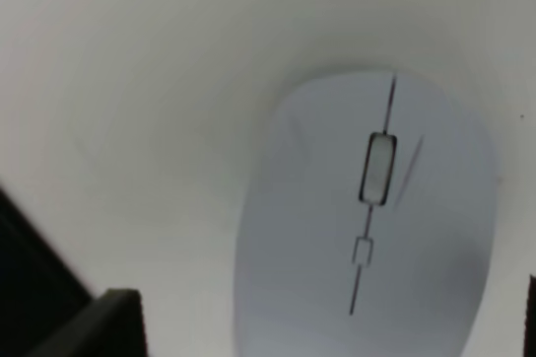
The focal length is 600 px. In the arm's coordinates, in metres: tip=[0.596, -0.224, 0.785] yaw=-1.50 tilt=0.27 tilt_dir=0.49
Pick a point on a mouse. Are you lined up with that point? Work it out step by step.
Mouse: at (367, 241)
Going straight down, the gripper lands at: (338, 249)
Offset right in the picture: about 0.007 m
Offset up in the picture: about 0.002 m
Picture right, in the arm's axes = (cos(yaw), sin(yaw)) = (cos(-1.50), sin(-1.50)) = (0.071, -0.997)
Picture up, in the arm's axes = (-sin(yaw), cos(yaw)) = (0.997, 0.071)
Move = offset right * picture right + offset up * picture up = 0.007 * (0.071, -0.997) + 0.002 * (0.997, 0.071) = (0.002, -0.007) m
New position = tip + move = (0.596, -0.224) + (0.002, -0.007) = (0.598, -0.231) m
Distance to move = sqrt(0.002^2 + (-0.007)^2) = 0.007 m
Lined up (within 0.02 m)? 0.007 < 0.02, so yes
